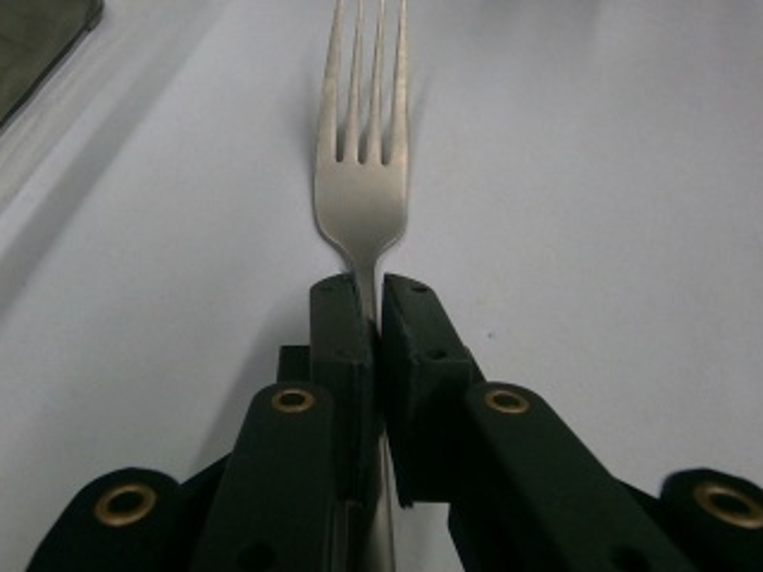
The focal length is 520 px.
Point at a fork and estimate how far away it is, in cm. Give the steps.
Position in the image: (358, 170)
Edge pixels: (315, 160), (406, 160)
Size in pixels = 406 - 315 = 91 px
Actual size: about 2.4 cm
Depth = focal length * actual size / size in pixels = 520 * 2.4 / 91 = 13.7 cm
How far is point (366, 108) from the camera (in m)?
0.14
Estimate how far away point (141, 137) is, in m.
0.14
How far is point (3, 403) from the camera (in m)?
0.10
